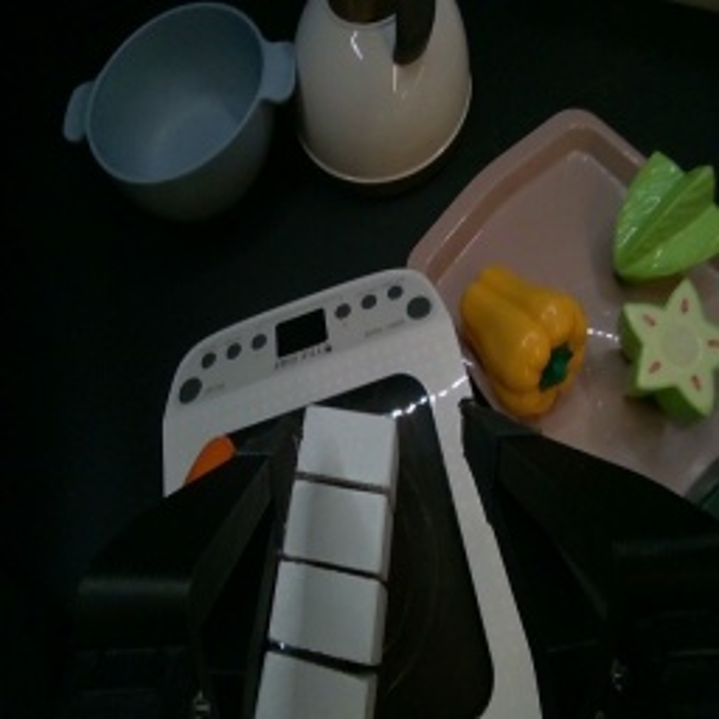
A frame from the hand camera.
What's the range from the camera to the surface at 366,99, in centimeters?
Approximately 28.0 centimeters.
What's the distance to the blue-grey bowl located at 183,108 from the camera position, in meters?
It's roughly 0.357 meters from the lens.
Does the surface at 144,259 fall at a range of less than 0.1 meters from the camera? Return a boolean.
False
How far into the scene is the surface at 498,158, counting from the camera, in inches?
Its depth is about 12.2 inches.
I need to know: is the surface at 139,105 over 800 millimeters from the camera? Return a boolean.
False
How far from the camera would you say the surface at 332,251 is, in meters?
0.313 meters, roughly.
